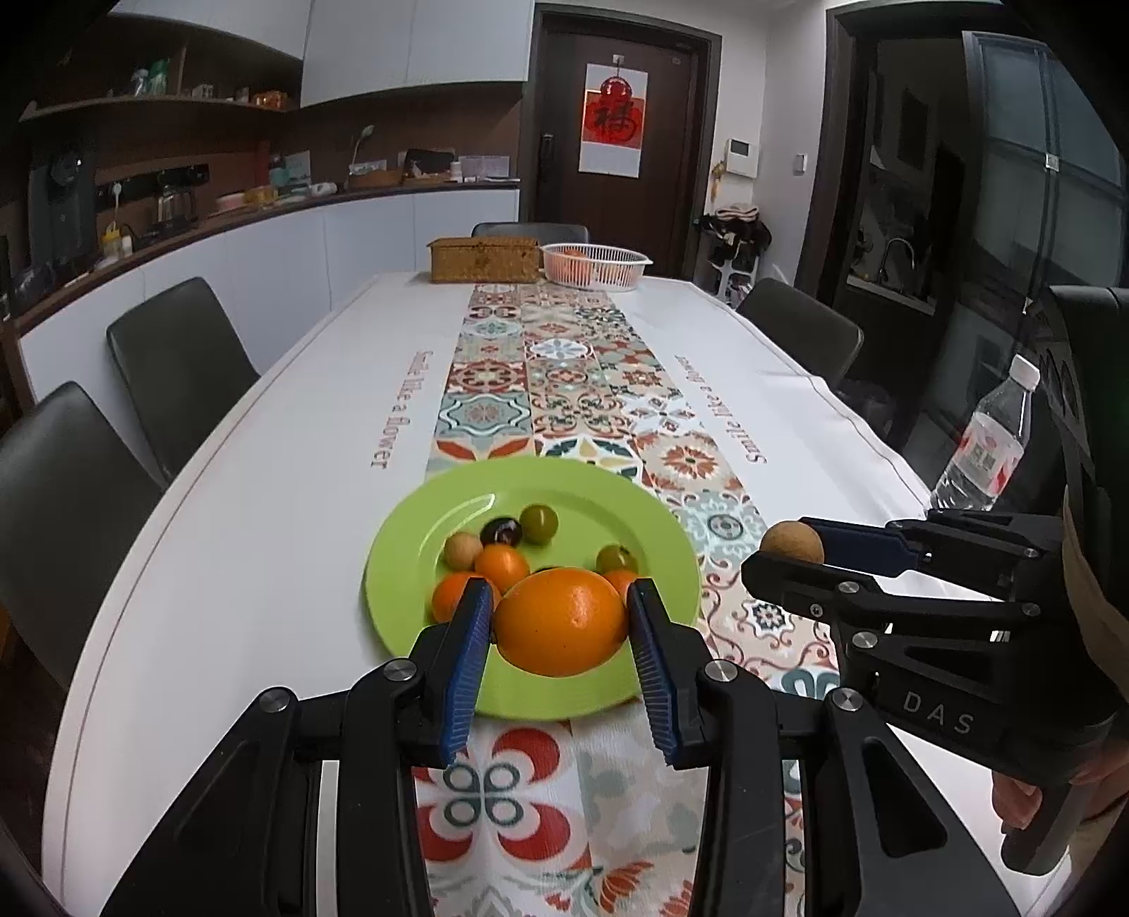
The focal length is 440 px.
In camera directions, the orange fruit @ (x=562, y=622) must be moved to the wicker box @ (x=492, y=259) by 6 in left, 21 in up and 31 in forward.
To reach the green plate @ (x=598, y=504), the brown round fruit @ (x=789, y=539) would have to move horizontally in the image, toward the left.
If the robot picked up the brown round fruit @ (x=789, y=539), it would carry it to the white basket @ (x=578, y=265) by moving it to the left in the frame.
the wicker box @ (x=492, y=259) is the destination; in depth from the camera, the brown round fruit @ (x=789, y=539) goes farther
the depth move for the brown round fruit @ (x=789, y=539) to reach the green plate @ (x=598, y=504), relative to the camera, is farther
